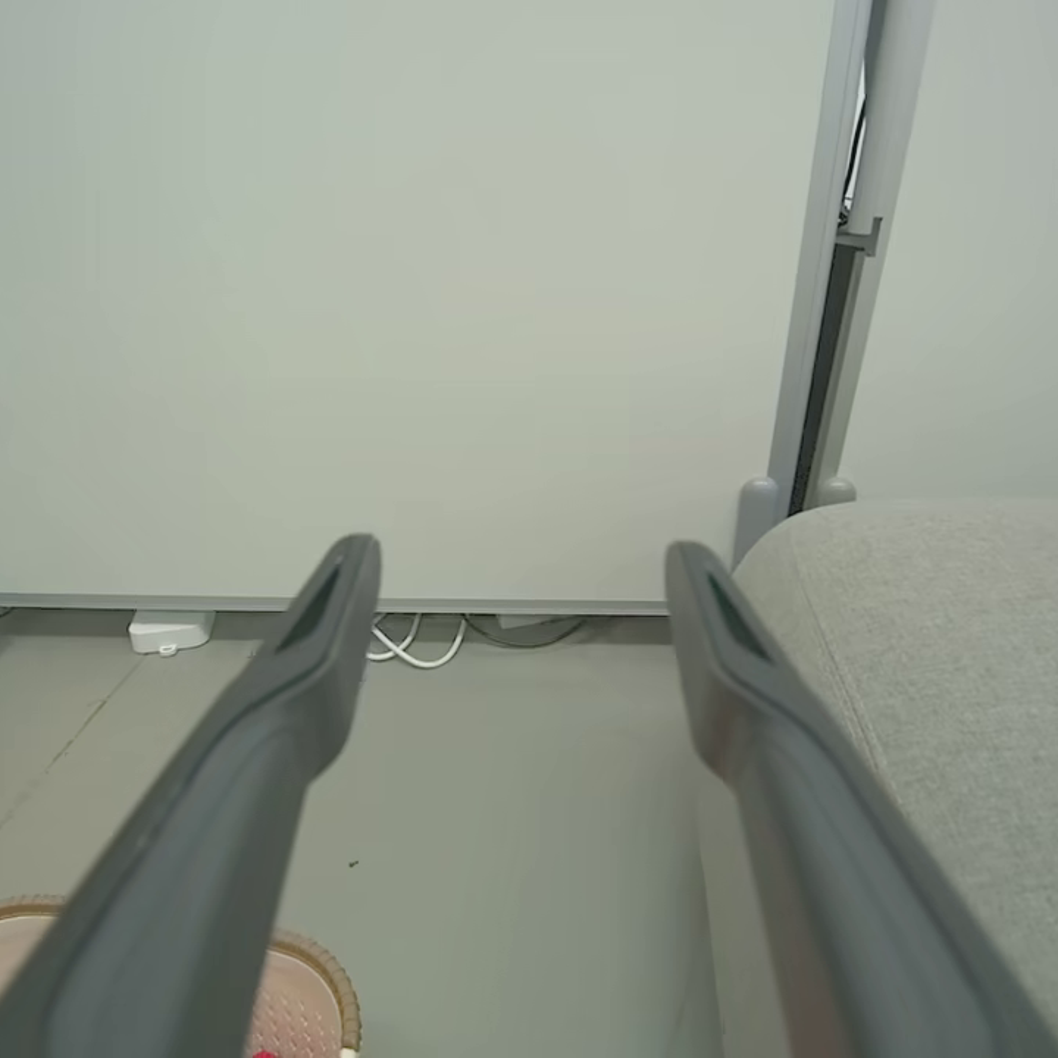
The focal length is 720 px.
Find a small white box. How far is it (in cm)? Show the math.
Location: (165, 629)
Edge pixels: (129, 632), (209, 634)
Apparent size = sqrt((209 - 129)**2 + (634 - 632)**2) = 80 px
Physical size ~ 9.5 cm
Distance = focal length * physical size / apparent size = 720 * 9.5 / 80 = 85.5 cm
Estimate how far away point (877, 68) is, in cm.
57.6
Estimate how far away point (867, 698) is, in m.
0.325
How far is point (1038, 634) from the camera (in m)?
0.327
